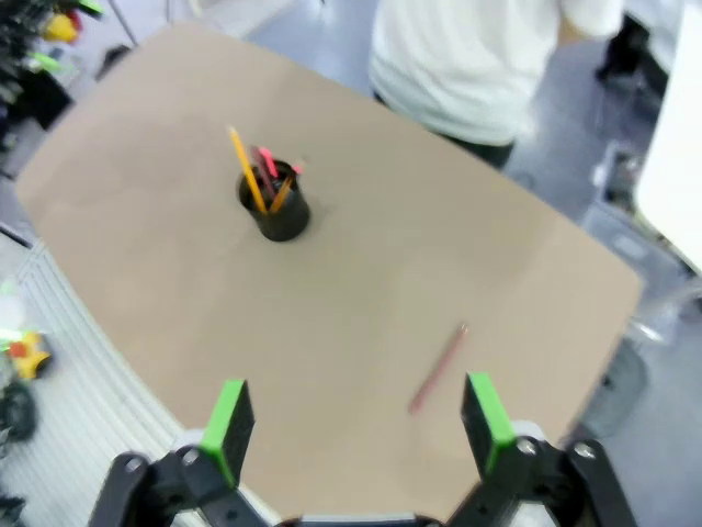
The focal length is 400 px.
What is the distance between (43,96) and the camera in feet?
4.451

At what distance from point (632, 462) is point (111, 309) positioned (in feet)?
5.913

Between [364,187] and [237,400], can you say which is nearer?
[237,400]

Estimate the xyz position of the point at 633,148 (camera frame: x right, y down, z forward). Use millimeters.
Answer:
(1447, -637, 1613)

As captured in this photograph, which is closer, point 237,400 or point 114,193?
point 237,400

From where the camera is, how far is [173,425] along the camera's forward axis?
0.643m

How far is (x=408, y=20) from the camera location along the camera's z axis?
56.6 centimetres

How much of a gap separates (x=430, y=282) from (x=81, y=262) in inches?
23.93

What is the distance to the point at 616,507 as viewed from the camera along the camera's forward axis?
64 mm

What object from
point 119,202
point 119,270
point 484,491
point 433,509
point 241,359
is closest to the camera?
point 484,491

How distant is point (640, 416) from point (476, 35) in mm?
1554

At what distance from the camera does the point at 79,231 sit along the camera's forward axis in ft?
2.083

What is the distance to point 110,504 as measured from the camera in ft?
0.235

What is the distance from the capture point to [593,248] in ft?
1.764

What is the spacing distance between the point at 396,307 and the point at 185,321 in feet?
1.023

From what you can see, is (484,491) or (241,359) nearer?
(484,491)

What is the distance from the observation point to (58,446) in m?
0.638

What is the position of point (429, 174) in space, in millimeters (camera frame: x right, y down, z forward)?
(121, -154, 600)

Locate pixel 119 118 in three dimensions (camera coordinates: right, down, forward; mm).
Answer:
(-507, -338, 720)

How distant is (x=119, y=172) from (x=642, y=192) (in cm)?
96.9

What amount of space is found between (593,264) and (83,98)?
1.144 meters

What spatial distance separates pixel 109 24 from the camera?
2390mm

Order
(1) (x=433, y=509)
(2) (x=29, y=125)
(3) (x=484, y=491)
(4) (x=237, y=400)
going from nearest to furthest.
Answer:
(3) (x=484, y=491), (4) (x=237, y=400), (1) (x=433, y=509), (2) (x=29, y=125)
